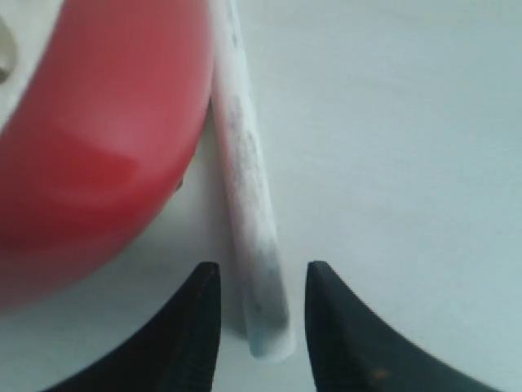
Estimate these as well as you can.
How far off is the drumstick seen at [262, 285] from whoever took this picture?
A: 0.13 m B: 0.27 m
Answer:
A
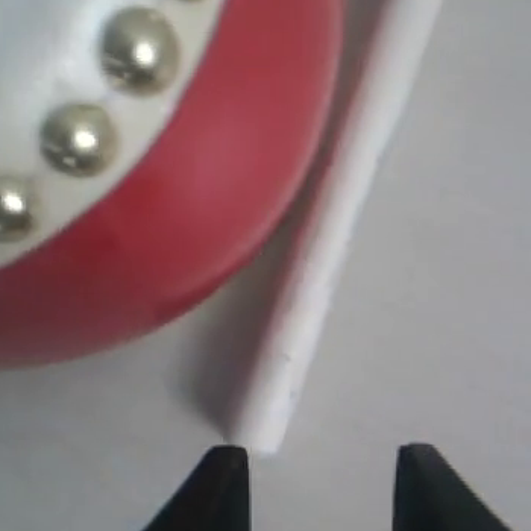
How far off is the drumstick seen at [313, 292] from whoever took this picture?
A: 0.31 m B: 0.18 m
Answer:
B
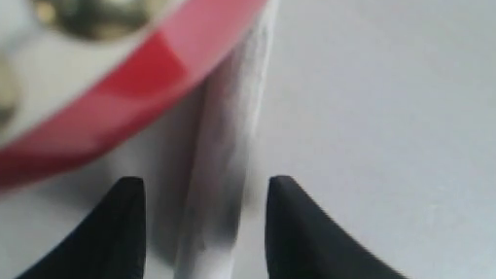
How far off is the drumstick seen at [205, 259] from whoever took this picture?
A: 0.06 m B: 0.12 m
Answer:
B
